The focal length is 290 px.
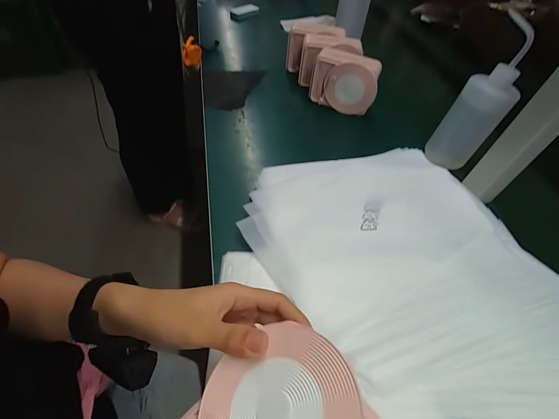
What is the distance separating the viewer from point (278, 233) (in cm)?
39.1

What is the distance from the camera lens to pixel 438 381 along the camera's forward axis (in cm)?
25.3

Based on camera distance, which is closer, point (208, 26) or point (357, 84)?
point (357, 84)

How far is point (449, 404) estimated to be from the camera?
0.240m

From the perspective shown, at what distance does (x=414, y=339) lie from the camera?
285 mm

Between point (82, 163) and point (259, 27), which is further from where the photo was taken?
point (82, 163)

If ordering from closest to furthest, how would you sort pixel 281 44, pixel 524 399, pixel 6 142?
pixel 524 399
pixel 281 44
pixel 6 142

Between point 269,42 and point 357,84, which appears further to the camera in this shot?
point 269,42

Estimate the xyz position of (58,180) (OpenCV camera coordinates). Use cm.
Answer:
(-131.5, -17.2, 173.1)

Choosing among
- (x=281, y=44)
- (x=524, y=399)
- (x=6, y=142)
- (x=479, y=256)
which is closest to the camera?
(x=524, y=399)

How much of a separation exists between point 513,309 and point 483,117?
29.9 cm

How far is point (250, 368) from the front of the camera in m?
0.193

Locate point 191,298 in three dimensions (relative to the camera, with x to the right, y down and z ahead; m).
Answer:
(-0.070, 0.071, 0.232)

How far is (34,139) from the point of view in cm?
167.2

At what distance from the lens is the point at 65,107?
169.0cm

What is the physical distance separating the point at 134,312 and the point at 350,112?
1.741 ft

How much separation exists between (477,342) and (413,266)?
10.2cm

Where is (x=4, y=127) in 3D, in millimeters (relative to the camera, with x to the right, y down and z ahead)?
(-1519, -452, 1608)

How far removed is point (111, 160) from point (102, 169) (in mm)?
81

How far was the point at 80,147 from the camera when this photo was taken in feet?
5.762

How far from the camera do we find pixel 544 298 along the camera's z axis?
0.332 metres

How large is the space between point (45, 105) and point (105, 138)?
105.5cm

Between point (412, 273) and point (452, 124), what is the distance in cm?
28.9
